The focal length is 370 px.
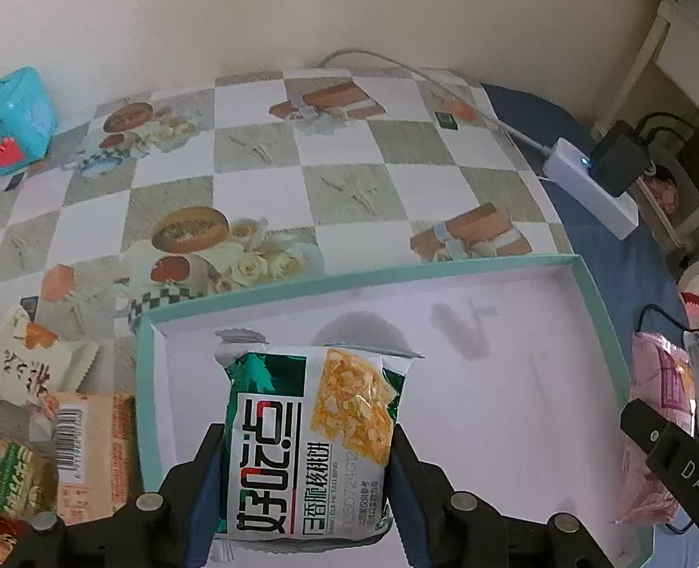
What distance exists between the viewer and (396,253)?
0.783 feet

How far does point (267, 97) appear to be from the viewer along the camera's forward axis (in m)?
0.305

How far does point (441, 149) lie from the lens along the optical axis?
303 mm

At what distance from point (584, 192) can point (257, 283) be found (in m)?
0.322

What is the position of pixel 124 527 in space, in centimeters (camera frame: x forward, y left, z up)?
(5.1, 4.5, -4.9)

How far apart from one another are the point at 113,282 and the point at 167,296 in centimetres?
4.3

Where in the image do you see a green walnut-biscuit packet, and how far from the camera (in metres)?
(313, 442), 0.093 metres

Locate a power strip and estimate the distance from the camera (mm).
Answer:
(591, 187), 295 mm

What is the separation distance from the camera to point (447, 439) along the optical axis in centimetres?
18.4

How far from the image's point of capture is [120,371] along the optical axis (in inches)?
6.91

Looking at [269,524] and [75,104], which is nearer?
[269,524]

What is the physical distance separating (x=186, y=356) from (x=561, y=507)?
0.249 meters

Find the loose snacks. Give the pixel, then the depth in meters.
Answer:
(15, 479), 0.112 meters

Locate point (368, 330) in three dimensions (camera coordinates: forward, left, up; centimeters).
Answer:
(20.8, -1.1, -2.7)

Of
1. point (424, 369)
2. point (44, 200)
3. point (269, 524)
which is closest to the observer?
point (269, 524)

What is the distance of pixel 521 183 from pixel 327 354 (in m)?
0.282

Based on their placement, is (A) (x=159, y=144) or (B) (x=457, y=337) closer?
(B) (x=457, y=337)

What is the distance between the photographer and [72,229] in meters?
0.216

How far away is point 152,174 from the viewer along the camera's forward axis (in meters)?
0.249

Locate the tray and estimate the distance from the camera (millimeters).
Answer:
(600,311), 218 millimeters

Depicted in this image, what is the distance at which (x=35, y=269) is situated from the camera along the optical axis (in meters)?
0.196

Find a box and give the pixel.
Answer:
[7,119]
